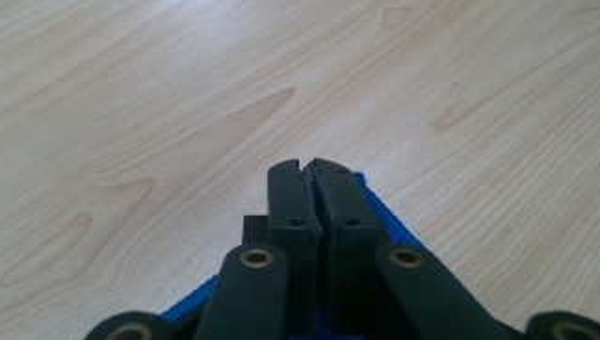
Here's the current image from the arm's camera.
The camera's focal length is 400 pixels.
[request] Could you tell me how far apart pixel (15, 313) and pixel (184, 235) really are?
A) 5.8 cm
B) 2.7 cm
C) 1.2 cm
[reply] A
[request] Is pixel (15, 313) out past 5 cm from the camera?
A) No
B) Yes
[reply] B
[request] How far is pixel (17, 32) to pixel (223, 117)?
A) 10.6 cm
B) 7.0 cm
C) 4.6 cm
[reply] A
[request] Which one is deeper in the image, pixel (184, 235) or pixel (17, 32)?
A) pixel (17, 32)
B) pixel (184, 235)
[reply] A
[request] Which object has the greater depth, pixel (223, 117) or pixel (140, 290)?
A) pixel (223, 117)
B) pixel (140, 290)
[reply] A
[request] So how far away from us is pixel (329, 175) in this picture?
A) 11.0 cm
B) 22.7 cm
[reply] A
